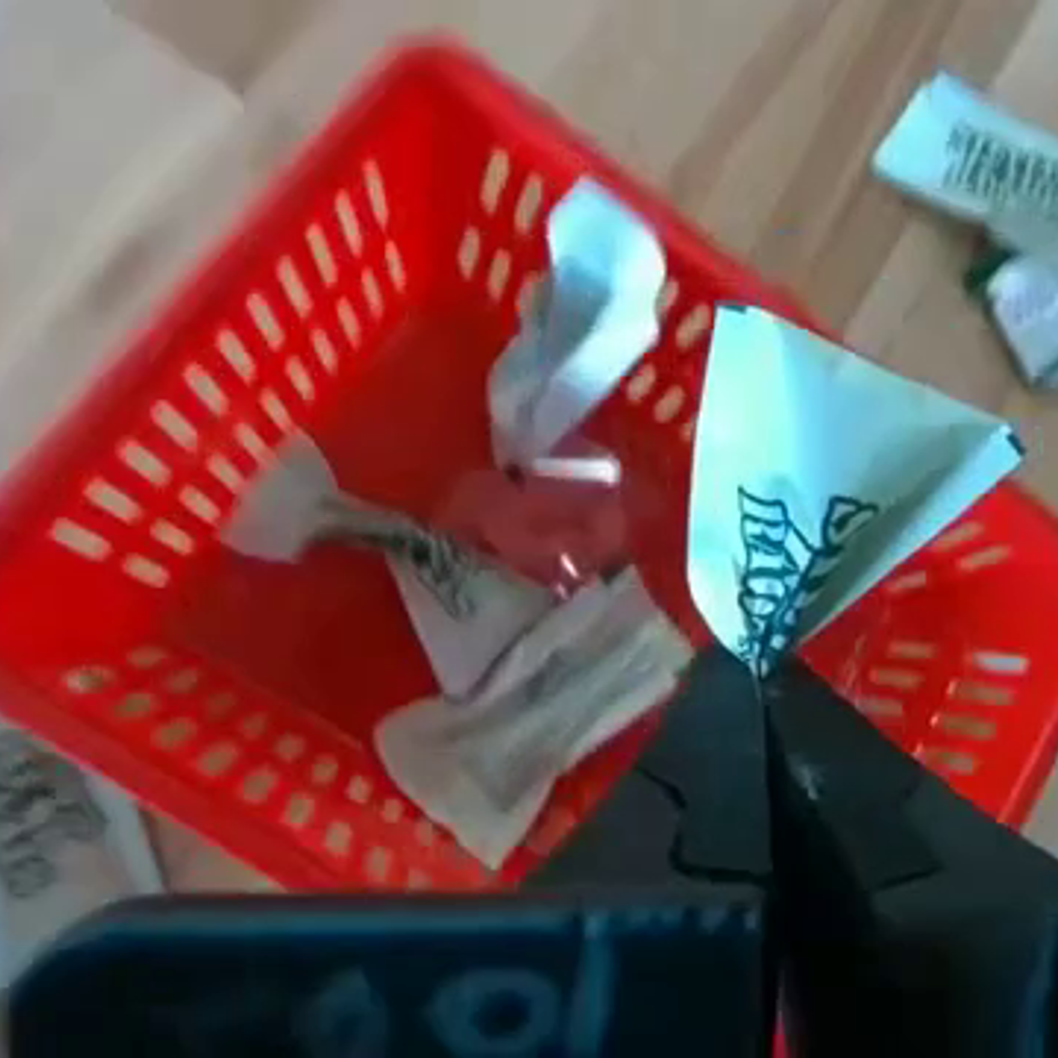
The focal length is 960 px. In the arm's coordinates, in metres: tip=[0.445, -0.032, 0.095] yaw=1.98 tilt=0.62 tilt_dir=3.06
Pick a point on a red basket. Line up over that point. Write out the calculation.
Red basket: pixel (207, 665)
Where the gripper would land: (598, 710)
Error right in the image: about -0.071 m
Error up in the image: about 0.008 m
Image right, in the arm's axes = (cos(yaw), sin(yaw)) = (cos(1.98), sin(1.98)) = (-0.398, 0.917)
Image up, in the arm's axes = (-sin(yaw), cos(yaw)) = (-0.917, -0.398)
Move = error right * image right + error up * image up = -0.071 * (-0.398, 0.917) + 0.008 * (-0.917, -0.398) = (0.021, -0.068) m
Target = tip + move = (0.445, -0.032) + (0.021, -0.068) = (0.466, -0.100) m
Length of the move = sqrt(0.021^2 + (-0.068)^2) = 0.071 m
Lined up before the move (within 0.02 m)? 0.071 >= 0.02, so no
